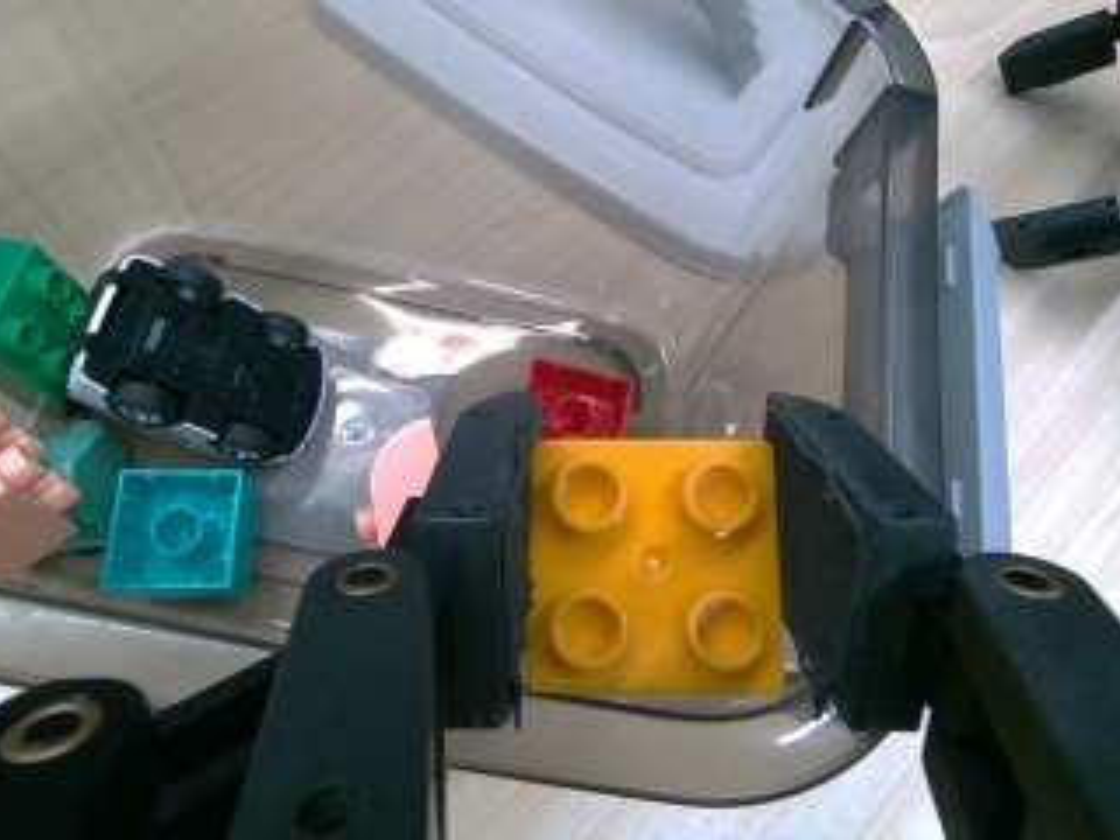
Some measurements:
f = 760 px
The toy car is the target; the vertical direction the yellow brick located at (649, 565) needs to travel in the image is up.
The yellow brick located at (649, 565), as compared with the toy car, is found further to the right in the image.
Pushing the toy car to the yellow brick located at (649, 565) moves it, in depth from the camera, closer
